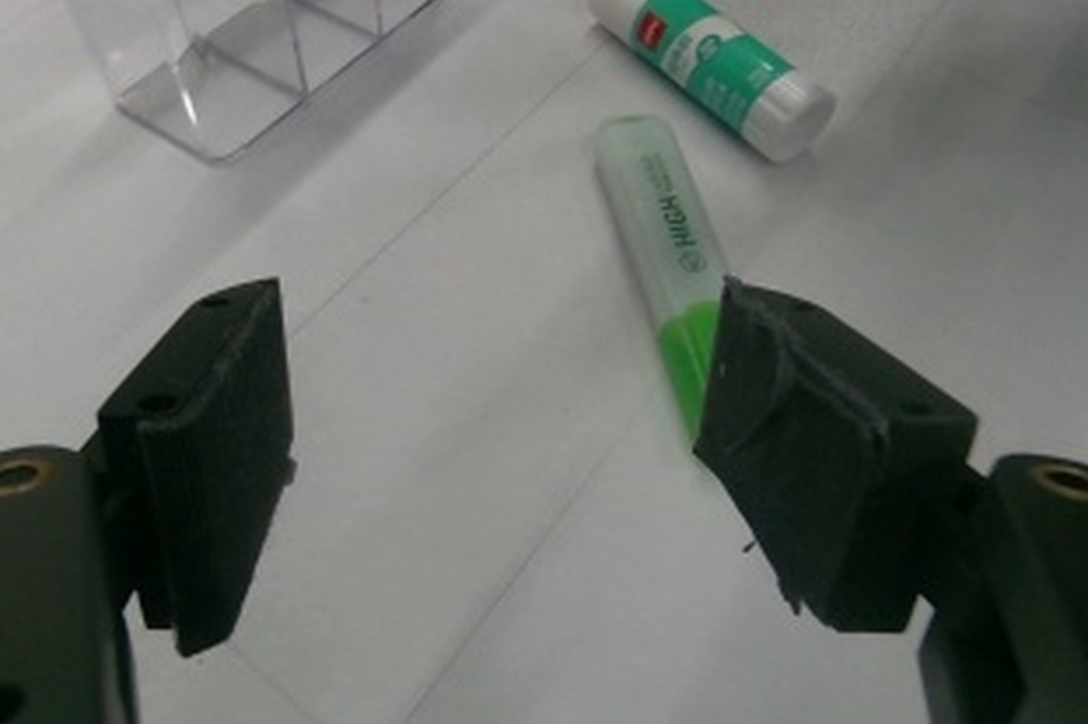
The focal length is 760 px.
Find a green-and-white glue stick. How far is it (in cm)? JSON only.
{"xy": [662, 218], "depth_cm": 21.9}
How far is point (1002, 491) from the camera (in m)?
0.071
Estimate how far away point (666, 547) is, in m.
0.185
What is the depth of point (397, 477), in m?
0.196
